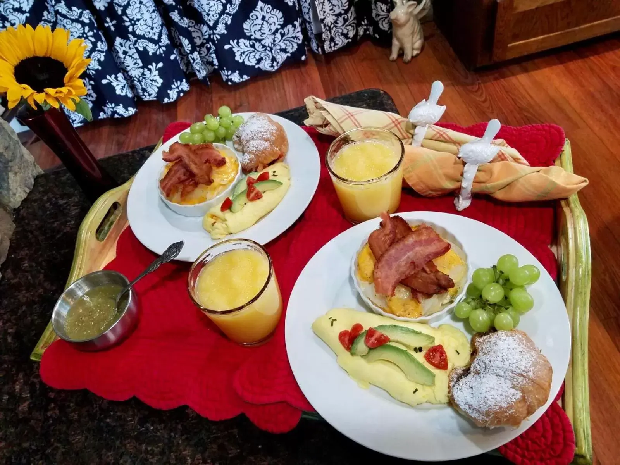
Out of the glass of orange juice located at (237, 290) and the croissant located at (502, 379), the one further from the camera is the glass of orange juice.
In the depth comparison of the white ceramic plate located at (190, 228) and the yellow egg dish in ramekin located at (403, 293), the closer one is the yellow egg dish in ramekin.
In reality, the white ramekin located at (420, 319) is 11.2 cm wide.
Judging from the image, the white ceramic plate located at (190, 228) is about 23.3 cm long.
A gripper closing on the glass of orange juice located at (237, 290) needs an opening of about 8.0 cm.
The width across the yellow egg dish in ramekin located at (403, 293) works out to 9.7 cm.
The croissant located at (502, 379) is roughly 8.3 cm across.
